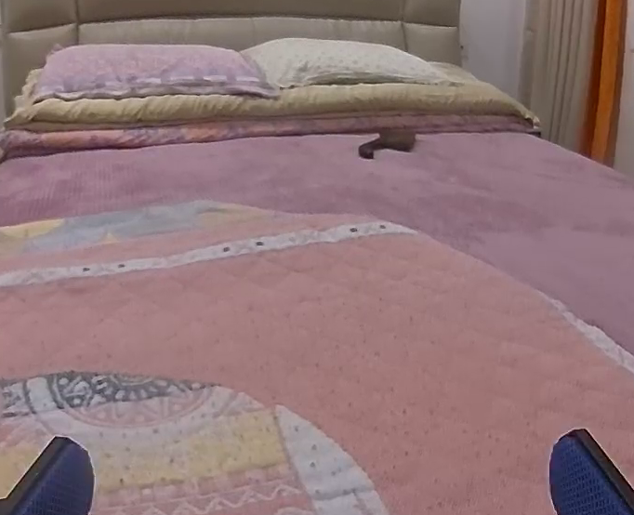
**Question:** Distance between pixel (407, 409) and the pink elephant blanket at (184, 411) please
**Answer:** Looks like 99 mm.

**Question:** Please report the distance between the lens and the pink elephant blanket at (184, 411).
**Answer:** Depth: 242 mm.

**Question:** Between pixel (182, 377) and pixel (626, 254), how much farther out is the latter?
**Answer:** Estimated 663 mm.

